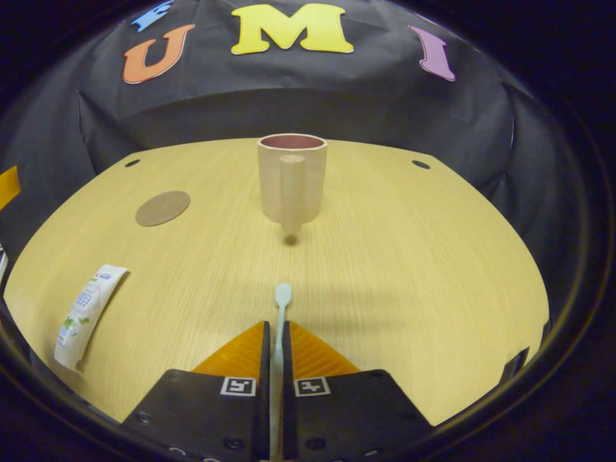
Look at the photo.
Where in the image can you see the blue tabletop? I'd need a view that shows the blue tabletop, and this one doesn't.
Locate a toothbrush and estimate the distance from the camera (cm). (280, 301), 15.7 centimetres
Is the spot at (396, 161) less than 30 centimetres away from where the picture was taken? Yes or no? no
